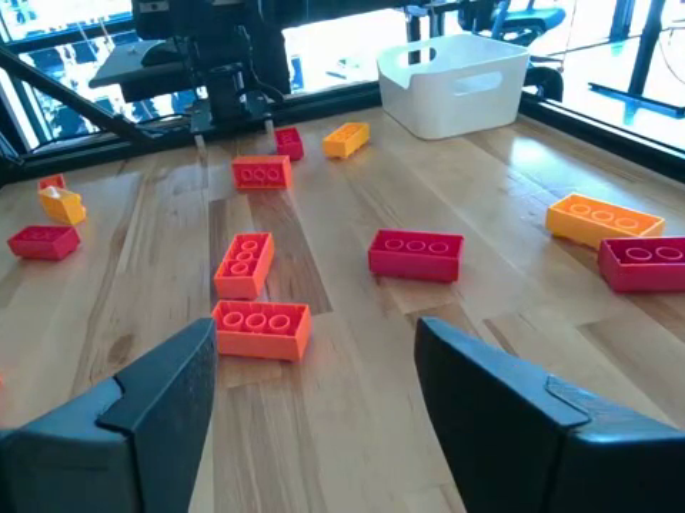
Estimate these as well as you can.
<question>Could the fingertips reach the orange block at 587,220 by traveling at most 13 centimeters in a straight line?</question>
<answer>no</answer>
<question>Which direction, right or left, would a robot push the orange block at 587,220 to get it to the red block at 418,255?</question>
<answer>left</answer>
